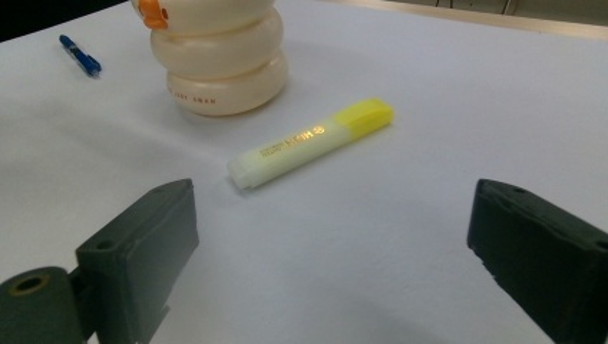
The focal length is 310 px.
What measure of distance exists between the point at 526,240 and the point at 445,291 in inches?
3.03

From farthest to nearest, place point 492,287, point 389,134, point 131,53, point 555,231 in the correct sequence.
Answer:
1. point 131,53
2. point 389,134
3. point 492,287
4. point 555,231

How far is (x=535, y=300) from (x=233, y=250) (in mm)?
129

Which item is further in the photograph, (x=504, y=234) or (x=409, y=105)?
(x=409, y=105)

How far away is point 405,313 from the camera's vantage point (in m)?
0.13

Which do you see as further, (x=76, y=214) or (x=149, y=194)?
(x=76, y=214)

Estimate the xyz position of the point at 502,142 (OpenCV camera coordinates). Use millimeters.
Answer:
(132, -19, 205)

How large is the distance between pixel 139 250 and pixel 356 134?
17.0 centimetres

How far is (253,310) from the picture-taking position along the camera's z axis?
0.14m

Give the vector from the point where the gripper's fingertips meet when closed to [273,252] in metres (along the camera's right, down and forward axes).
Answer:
(-0.024, 0.035, 0.048)

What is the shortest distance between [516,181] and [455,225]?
53mm

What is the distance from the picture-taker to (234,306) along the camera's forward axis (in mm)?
142

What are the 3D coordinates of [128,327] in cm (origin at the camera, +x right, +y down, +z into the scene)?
(-3.5, 3.1, 6.2)

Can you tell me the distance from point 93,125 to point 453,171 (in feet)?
0.91

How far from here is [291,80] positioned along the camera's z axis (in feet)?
0.93

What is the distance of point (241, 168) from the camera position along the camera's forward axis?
0.19 meters

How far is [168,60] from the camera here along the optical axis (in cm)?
22.0

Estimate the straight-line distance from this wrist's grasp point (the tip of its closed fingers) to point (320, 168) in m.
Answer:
0.09

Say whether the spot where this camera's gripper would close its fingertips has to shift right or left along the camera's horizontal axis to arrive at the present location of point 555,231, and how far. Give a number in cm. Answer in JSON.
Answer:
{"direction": "right", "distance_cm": 4.5}

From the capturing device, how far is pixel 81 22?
1.530 feet

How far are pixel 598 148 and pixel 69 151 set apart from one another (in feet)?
1.20

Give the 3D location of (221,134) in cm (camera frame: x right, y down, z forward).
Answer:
(-6.2, -2.8, 23.6)

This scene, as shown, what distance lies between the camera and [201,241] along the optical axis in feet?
0.55

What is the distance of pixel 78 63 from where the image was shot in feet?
1.15

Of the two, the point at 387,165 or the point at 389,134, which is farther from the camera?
the point at 389,134

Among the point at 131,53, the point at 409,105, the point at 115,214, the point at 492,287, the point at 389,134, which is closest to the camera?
the point at 492,287

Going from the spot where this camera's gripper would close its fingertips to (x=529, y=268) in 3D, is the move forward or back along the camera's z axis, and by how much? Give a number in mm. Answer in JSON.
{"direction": "back", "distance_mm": 39}
